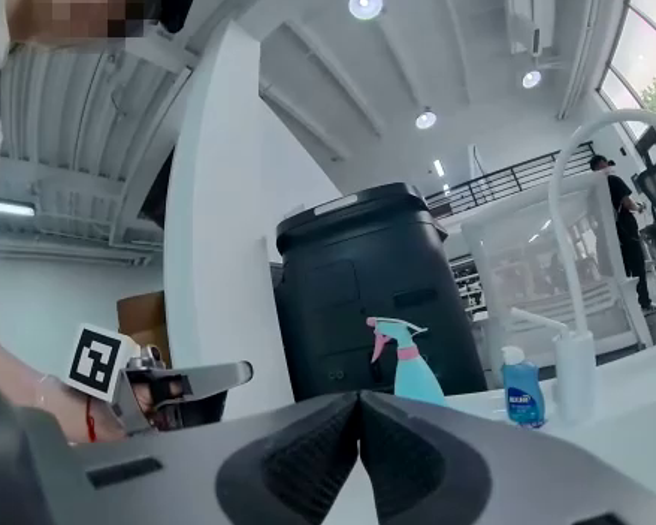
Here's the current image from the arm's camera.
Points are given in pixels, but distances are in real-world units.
how far the point at column 165, row 355 from the point at column 250, row 214
Answer: 3.9ft
How far away does the point at column 519, row 162 sit from the point where this was shot?
Answer: 13.6ft
Between the point at column 357, row 201 and the point at column 519, row 162, how far is it?
Answer: 20.2ft
Measure the straight-line distance from the point at column 272, row 367 to the point at column 456, row 266.
Answer: 18.5ft
In terms of distance to the camera, which is greater: the point at column 272, row 367 or the point at column 165, row 355?
Answer: the point at column 165, row 355
Work out how far the point at column 474, row 177 is from the camera's viewpoint.
Answer: 17.4ft
